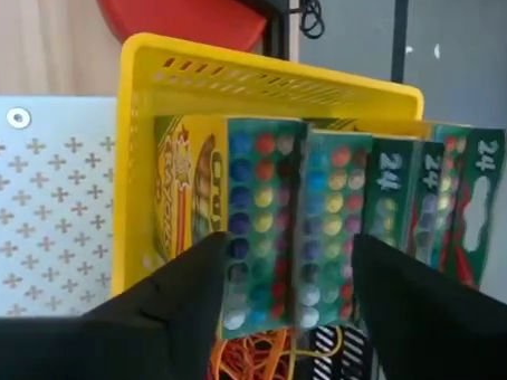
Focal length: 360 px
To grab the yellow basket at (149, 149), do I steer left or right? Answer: Confirmed: left.
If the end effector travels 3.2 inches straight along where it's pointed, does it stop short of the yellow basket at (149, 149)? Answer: nope
